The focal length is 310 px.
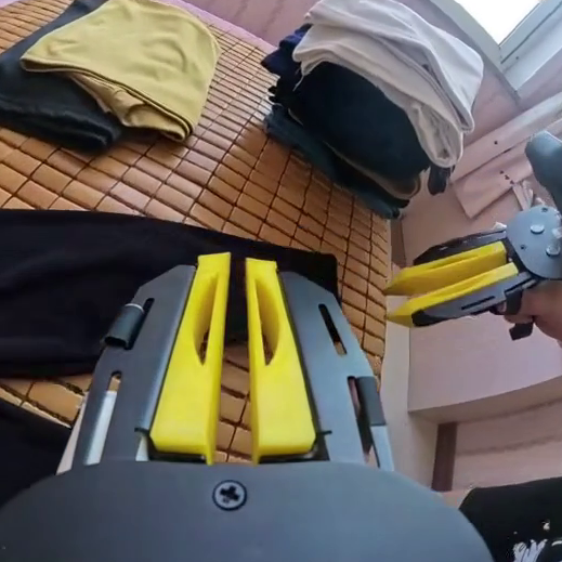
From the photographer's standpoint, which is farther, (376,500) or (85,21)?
(85,21)

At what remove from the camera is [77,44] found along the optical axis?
27.9 cm

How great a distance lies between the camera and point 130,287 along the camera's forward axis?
0.283 meters

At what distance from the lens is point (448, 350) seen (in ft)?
3.437

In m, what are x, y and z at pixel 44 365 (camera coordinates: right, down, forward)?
(-0.204, 0.080, 0.211)

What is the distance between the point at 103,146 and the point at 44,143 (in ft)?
0.262

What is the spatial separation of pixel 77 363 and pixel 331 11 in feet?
1.649

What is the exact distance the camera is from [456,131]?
311 mm

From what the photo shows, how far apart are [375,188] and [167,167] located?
1.202 feet

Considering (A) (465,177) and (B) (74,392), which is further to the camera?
(A) (465,177)

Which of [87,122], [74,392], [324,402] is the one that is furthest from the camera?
[87,122]

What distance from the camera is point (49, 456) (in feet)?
0.603

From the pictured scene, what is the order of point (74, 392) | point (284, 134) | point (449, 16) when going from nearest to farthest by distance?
1. point (74, 392)
2. point (284, 134)
3. point (449, 16)

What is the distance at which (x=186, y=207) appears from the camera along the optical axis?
0.356 meters

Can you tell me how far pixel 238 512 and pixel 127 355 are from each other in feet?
0.161

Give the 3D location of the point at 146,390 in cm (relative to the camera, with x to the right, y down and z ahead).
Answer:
(-3.2, 2.7, 6.7)

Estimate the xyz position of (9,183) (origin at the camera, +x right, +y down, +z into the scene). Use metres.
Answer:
(-0.302, -0.105, 0.240)

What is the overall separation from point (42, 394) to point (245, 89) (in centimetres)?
59.9

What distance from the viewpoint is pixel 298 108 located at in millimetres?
414

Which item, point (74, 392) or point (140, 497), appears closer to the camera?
point (140, 497)

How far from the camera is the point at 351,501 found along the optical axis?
0.049 metres

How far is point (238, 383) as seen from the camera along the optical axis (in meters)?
0.308

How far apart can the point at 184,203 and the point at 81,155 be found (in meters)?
0.147
